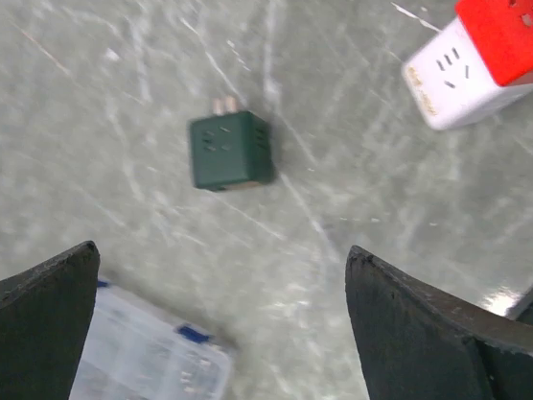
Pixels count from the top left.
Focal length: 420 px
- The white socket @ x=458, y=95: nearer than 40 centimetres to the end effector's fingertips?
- yes
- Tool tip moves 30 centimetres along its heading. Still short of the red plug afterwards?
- no
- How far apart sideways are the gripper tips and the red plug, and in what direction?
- right 15.4 centimetres
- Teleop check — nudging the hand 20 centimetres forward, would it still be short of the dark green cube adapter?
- no
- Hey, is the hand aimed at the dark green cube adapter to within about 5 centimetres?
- no
